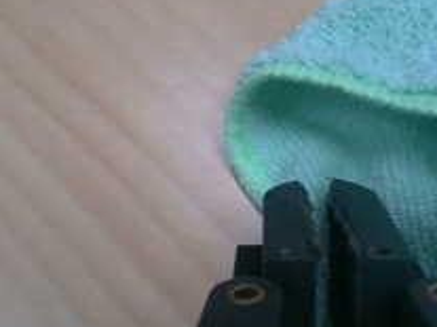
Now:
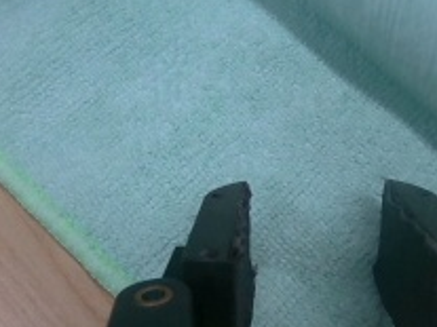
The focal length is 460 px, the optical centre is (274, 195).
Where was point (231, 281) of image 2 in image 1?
on the gripper
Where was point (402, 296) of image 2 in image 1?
on the gripper
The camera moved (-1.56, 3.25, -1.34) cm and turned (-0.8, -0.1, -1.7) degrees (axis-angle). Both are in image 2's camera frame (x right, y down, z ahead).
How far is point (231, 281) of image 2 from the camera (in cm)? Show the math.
Same point in image 1: it moves with the camera, so can't triangulate
Estimated depth ≈ 7.0 cm
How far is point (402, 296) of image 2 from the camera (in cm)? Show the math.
Same point in image 1: it moves with the camera, so can't triangulate
Estimated depth ≈ 8.2 cm
